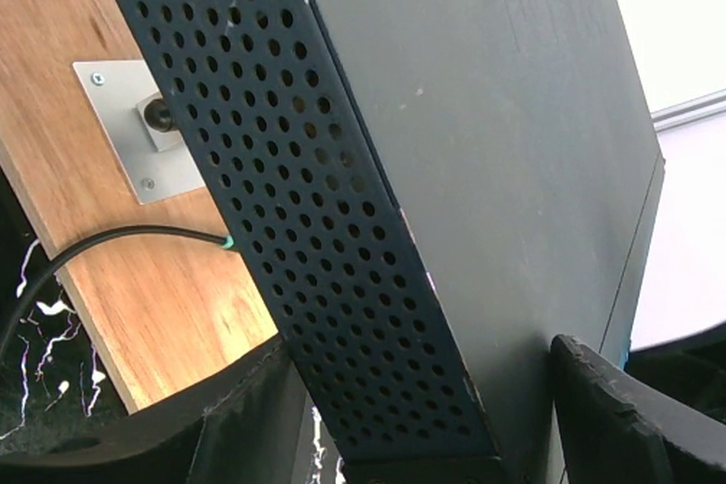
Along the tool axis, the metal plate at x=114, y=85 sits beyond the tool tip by 10.5 in.
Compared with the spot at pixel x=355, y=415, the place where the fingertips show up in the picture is higher.
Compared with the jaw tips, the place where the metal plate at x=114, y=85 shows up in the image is higher.
